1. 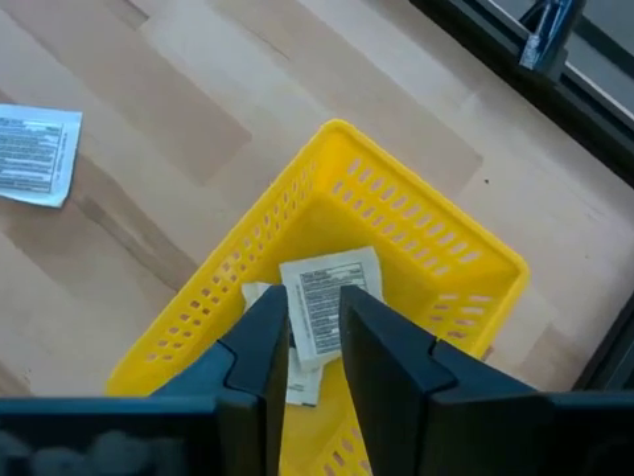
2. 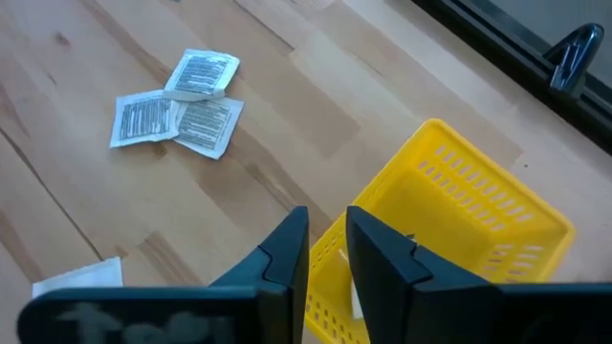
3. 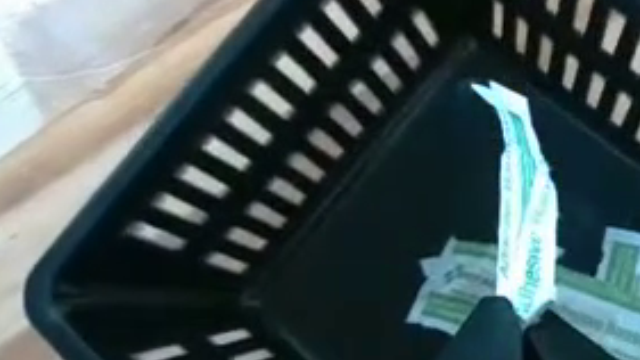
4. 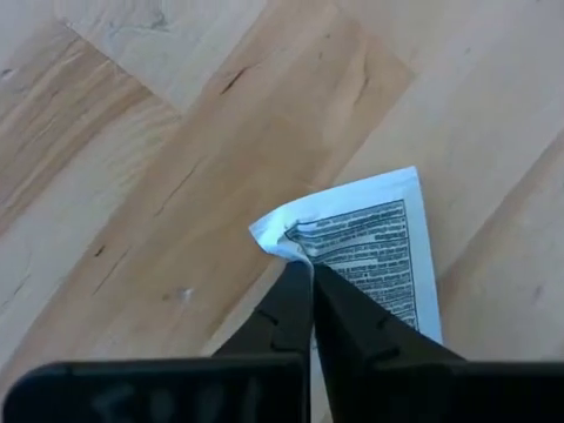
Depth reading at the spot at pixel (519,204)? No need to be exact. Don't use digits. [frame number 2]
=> Twenty centimetres
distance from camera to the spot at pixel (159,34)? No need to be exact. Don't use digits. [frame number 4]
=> Ten centimetres
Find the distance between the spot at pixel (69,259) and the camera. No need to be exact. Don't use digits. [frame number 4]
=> Ten centimetres
